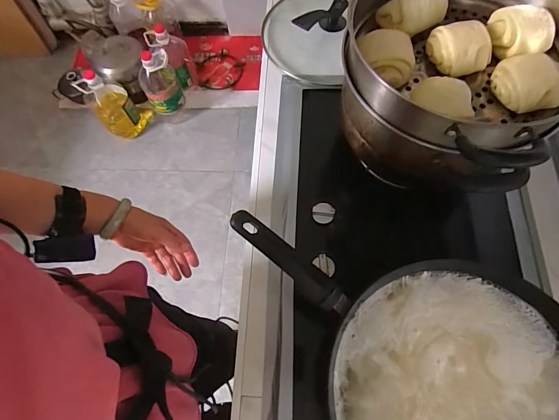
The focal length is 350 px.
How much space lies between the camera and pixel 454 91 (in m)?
0.439

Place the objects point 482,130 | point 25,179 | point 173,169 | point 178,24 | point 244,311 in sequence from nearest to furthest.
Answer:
point 482,130 → point 25,179 → point 244,311 → point 173,169 → point 178,24

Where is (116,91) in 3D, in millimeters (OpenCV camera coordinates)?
(-719, -523, 1548)

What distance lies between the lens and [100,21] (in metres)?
1.721

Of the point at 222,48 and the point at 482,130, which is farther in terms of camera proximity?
the point at 222,48

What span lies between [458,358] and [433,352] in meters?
0.031

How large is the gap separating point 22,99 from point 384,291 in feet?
7.093

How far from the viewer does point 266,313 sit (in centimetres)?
60.8

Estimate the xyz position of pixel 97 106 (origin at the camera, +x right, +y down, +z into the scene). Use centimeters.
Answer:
(-79.5, -45.1, 154.0)

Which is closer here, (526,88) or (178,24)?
(526,88)

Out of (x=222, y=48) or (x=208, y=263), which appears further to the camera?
(x=222, y=48)

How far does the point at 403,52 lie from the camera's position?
0.471m

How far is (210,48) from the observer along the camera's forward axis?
1.842 metres

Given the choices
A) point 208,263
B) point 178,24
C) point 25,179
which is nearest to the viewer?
point 25,179

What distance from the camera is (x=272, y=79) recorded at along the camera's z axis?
2.533ft

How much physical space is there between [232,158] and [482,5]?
3.868 feet

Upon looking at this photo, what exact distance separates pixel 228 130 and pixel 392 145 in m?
1.262

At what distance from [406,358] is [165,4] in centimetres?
184.4

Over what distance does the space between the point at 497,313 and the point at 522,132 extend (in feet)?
0.763

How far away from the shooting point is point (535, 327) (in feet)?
1.484

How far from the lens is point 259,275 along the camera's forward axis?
2.051 ft

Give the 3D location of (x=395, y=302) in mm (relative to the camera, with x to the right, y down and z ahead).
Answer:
(156, 124, 472)

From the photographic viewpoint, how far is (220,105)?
67.08 inches
